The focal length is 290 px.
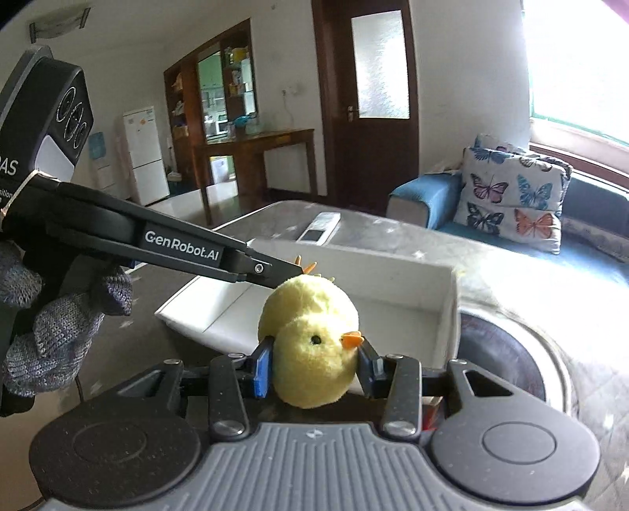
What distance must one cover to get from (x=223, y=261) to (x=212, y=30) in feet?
13.04

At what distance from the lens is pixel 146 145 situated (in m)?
3.33

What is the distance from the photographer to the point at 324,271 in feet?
1.29

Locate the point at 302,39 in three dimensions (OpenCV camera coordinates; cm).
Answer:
(-10.6, -202.5, 194.8)

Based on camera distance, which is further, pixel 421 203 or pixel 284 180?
pixel 284 180

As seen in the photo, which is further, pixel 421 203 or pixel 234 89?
pixel 234 89

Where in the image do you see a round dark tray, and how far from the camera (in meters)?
(507,354), 0.281 meters

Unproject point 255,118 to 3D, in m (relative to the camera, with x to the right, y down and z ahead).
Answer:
(-0.578, -1.516, 2.568)

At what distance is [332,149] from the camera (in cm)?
236.9

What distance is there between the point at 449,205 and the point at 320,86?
5.109 ft

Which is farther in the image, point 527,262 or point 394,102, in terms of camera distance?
point 394,102

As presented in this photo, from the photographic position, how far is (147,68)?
312.1 centimetres

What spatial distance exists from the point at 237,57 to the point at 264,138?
1.52m

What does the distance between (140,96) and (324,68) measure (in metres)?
3.14

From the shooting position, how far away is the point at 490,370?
0.27m

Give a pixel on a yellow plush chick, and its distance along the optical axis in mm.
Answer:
(315, 346), 114 mm

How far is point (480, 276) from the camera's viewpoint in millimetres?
420

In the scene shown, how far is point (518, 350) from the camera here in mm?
283

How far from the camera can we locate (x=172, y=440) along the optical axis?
0.159ft

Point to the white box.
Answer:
(448, 299)
